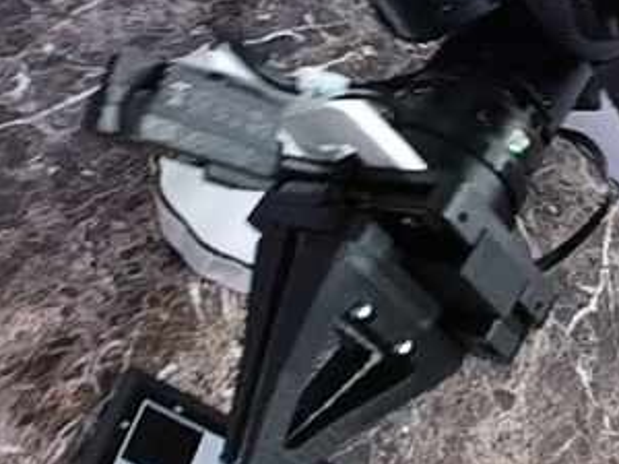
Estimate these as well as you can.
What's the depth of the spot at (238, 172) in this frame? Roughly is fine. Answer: 0.19 metres
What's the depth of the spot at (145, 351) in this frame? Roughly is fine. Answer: 0.36 metres
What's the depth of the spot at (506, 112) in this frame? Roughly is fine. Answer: 0.23 metres
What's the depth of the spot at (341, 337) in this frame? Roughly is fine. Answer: 0.24 metres
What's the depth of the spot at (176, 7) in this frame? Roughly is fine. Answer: 0.52 metres
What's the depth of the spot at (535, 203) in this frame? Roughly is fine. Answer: 0.55 metres
